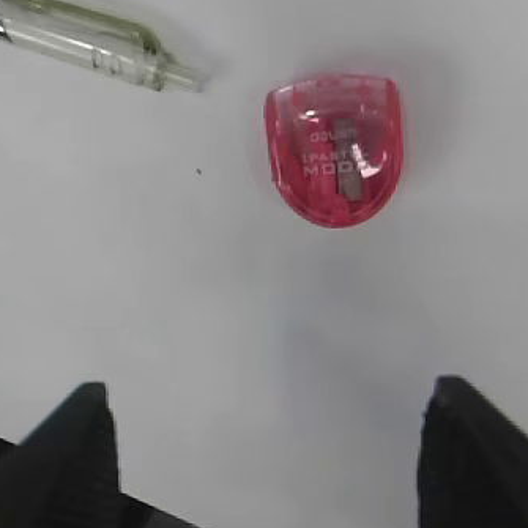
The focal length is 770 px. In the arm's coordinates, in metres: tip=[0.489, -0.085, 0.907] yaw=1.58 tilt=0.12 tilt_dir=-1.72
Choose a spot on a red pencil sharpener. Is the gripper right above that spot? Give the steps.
Red pencil sharpener: at (336, 150)
Spot straight below the gripper: (298, 190)
Offset right in the image ≈ 0.009 m
Offset up in the image ≈ 0.011 m
Image right, in the arm's axes = (cos(yaw), sin(yaw)) = (cos(1.58), sin(1.58)) = (-0.009, 1.000)
Image up, in the arm's axes = (-sin(yaw), cos(yaw)) = (-1.000, -0.009)
Move = offset right × image right + offset up × image up = 0.009 × (-0.009, 1.000) + 0.011 × (-1.000, -0.009) = (-0.011, 0.009) m
New position = tip + move = (0.489, -0.085) + (-0.011, 0.009) = (0.478, -0.076) m
Distance to move = √((-0.011)² + 0.009²) = 0.014 m
Lined up (within 0.02 m)? 0.014 < 0.02, so yes
